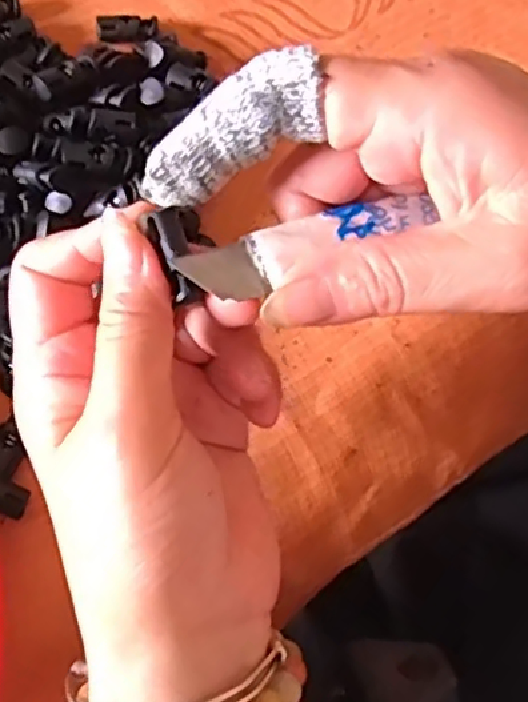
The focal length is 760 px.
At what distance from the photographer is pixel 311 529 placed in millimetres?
298

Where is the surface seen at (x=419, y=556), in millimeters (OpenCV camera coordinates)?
(82, 110, 419)

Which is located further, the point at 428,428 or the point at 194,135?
the point at 428,428

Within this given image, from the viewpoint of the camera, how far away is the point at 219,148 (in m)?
0.192

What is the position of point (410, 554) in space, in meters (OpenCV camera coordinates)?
(0.077, 0.109, 0.420)

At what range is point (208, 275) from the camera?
0.645 ft

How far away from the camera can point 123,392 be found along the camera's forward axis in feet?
0.606

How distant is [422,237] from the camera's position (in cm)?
19.0

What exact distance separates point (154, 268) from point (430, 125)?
0.075m

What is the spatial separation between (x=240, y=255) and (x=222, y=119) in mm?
35

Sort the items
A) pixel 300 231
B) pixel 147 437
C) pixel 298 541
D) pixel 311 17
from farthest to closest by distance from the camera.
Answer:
pixel 311 17 > pixel 298 541 > pixel 300 231 > pixel 147 437

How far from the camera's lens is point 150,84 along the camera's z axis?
11.75 inches

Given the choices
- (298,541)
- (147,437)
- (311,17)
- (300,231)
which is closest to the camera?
(147,437)

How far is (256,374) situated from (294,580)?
0.127 metres

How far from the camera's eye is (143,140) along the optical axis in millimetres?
299

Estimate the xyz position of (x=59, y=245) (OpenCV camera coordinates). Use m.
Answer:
(-0.058, -0.030, 0.209)

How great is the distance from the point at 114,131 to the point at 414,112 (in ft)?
0.486

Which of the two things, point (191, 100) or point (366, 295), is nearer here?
point (366, 295)

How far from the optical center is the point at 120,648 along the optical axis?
0.188 m

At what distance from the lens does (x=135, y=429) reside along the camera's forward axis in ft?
0.599

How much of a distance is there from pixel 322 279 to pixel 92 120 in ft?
0.481

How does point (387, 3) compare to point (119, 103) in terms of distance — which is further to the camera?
point (387, 3)
